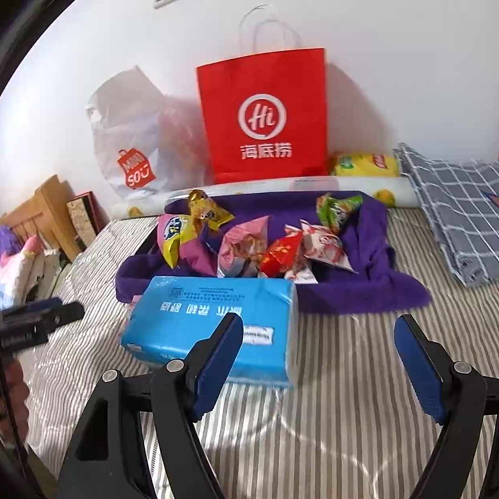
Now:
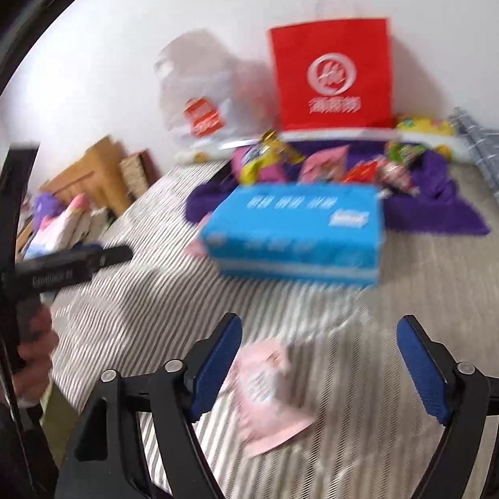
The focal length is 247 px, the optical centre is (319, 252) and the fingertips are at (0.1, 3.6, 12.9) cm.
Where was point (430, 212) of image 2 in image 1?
[359, 294]
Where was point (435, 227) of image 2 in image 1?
[366, 307]
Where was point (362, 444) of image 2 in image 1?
out of view
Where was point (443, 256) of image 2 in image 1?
[375, 338]
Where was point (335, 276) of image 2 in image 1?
[251, 382]
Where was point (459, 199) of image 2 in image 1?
[395, 270]
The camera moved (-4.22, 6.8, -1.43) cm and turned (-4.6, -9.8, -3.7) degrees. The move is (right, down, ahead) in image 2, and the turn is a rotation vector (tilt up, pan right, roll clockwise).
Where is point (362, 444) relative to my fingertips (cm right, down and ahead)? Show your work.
Match in image 1: out of view, so can't triangulate
Estimated depth ≈ 11.8 cm
Right of the camera ≈ 2.7 cm
Down from the camera ≈ 12.0 cm
From the fingertips = (right, down, depth) − fingertips = (2.7, 12.0, 11.8) − (0.1, 3.6, 12.9) = (2.6, 8.4, -1.1) cm
Between the fingers? no
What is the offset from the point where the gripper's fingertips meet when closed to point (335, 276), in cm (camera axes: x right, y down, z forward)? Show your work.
Match in image 1: (251, 382)
Lens distortion: too large to triangulate
Estimated depth ≈ 20.3 cm
Right of the camera = (x − centre x) × depth ÷ focal length = (335 − 319) × 20.3 ÷ 247 = 1.3 cm
Down from the camera = (y − centre y) × depth ÷ focal length = (276 − 252) × 20.3 ÷ 247 = 2.0 cm
From the fingertips = (right, down, depth) − fingertips = (1.3, 2.0, 20.3) − (0.1, 3.6, 12.9) = (1.2, -1.6, 7.4) cm
Between the fingers? no
